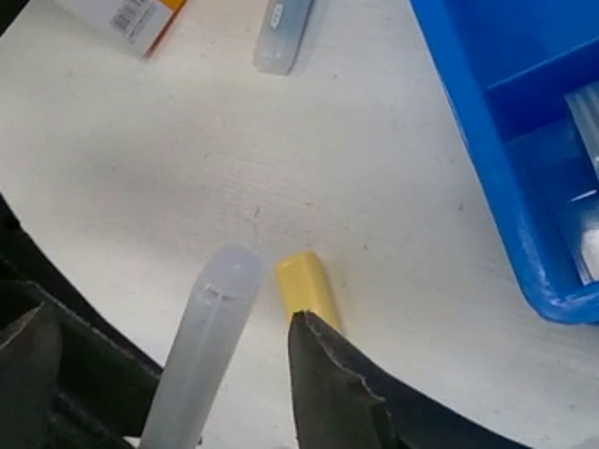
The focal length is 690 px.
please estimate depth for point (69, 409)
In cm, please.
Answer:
The z-distance from the camera to point (69, 409) is 16.3 cm.
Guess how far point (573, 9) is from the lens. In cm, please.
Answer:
Seen from the camera, point (573, 9) lies at a depth of 31.3 cm.
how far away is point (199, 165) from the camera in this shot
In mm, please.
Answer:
Point (199, 165) lies at roughly 398 mm from the camera.
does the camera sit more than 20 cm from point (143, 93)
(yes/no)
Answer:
yes
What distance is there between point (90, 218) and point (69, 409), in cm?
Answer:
The direct distance between point (90, 218) and point (69, 409) works out to 28.6 cm.
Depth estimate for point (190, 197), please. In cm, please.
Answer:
Along the camera's viewing axis, point (190, 197) is 39.6 cm out.
